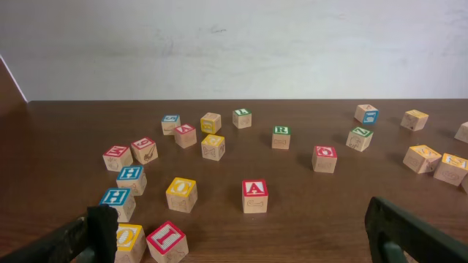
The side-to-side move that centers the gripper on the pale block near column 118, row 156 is 17.8 centimeters to the left.
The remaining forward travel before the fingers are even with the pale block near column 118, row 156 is 23.7 centimeters.
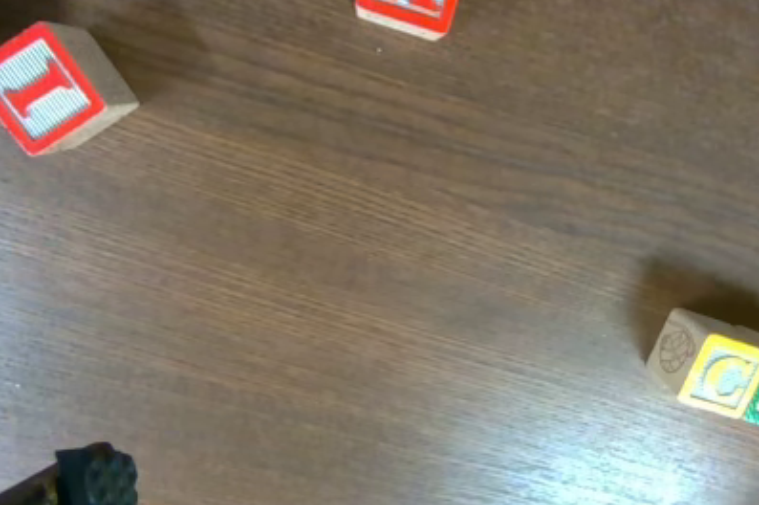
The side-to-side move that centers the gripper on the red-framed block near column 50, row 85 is 11.7 centimeters to the left.
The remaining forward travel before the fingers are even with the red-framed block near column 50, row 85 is 11.9 centimeters.
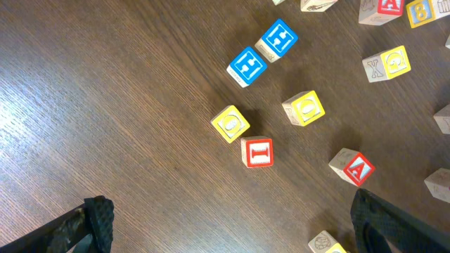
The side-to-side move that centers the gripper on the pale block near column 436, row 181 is 27.5 centimeters to the right.
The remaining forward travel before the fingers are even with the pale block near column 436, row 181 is 16.3 centimeters.
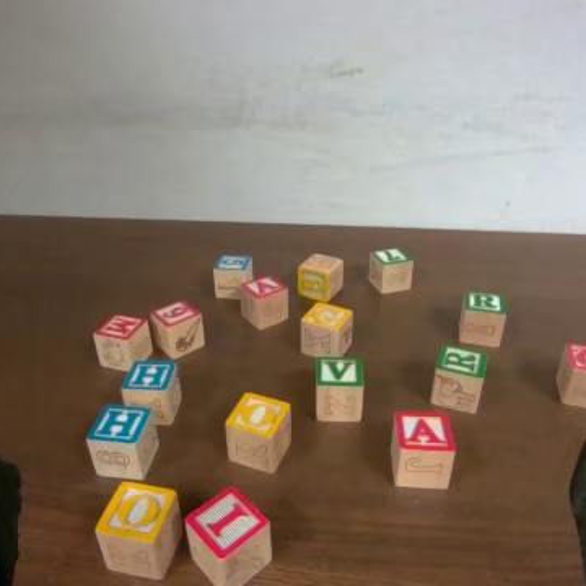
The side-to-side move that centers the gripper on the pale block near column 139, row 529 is 6.5 centimeters to the left.
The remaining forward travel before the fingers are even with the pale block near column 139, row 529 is 10.2 centimeters.
